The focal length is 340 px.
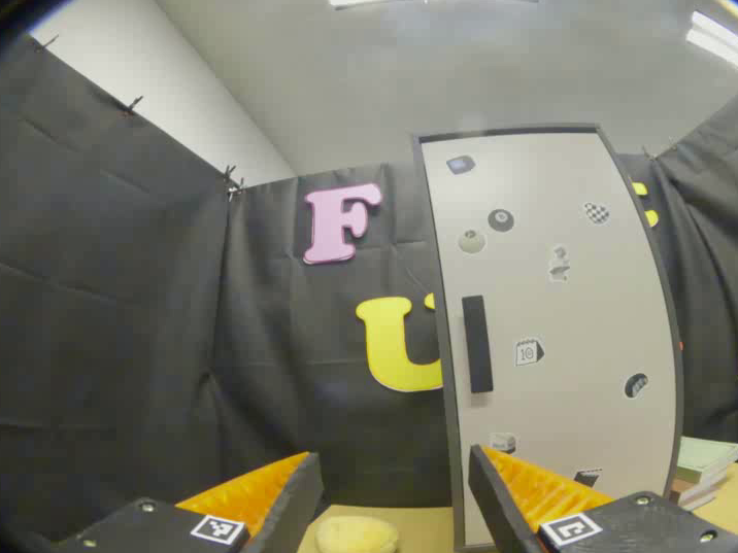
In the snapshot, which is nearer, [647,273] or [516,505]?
[516,505]

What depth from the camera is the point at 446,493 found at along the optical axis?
29.09 inches

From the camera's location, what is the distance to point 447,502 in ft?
2.39

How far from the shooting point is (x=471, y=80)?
184.4cm

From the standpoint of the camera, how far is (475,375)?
38.8cm

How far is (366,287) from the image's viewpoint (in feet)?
3.36

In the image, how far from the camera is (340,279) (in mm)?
1057

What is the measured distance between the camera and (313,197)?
1.23m

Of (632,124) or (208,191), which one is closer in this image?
(208,191)

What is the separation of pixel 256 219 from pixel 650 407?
135.4 cm

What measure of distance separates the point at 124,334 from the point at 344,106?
7.300ft

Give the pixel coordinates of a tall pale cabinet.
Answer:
(563, 325)

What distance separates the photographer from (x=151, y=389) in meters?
0.75

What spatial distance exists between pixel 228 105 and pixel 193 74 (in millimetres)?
435

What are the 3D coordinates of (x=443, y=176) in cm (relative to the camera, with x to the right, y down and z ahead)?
(12.8, -20.1, 54.3)

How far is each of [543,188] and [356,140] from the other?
2374mm

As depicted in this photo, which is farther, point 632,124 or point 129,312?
point 632,124

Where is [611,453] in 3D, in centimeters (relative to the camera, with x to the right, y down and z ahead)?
(34.1, 28.7, 30.7)

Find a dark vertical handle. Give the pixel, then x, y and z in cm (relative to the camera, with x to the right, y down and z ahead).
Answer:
(477, 344), at (14.1, 10.1, 40.3)
